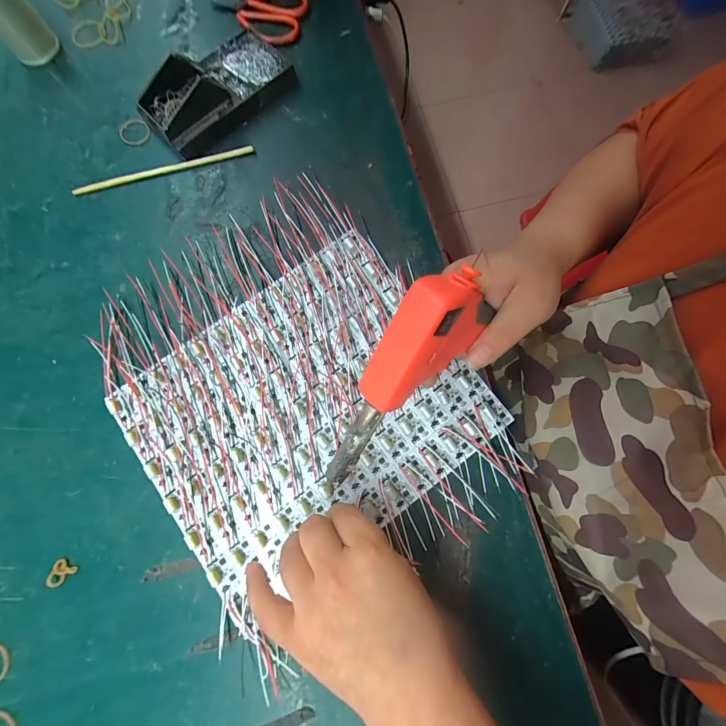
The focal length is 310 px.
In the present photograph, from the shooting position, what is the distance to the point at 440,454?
282 millimetres

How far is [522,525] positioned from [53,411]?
1.445 ft

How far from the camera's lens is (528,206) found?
1259 mm

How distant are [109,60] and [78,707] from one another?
0.653m

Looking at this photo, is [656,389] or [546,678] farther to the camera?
[546,678]

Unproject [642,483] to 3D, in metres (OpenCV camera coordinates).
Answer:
(0.187, 0.080, 0.211)

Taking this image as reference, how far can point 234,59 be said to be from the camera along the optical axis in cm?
35.1

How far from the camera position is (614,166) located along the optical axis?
28.2 centimetres

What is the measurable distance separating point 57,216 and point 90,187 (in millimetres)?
46

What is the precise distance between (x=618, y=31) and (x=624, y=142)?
1799 millimetres

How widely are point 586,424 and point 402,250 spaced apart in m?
0.223

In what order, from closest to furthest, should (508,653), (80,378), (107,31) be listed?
(508,653) < (80,378) < (107,31)

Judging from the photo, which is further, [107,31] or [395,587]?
[107,31]

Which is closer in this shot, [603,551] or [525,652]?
[603,551]

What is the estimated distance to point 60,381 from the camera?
0.301m

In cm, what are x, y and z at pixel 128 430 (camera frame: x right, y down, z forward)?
(-21.2, 6.1, 28.5)

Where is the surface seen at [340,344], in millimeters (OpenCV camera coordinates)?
(-21, -18, 299)

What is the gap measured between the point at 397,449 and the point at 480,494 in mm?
81

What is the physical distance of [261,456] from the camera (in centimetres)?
28.1

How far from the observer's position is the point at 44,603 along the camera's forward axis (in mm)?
264

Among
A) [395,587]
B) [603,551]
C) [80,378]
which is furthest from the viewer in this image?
[80,378]

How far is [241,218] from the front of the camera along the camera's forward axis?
326 mm

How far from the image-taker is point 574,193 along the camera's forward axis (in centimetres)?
28.1
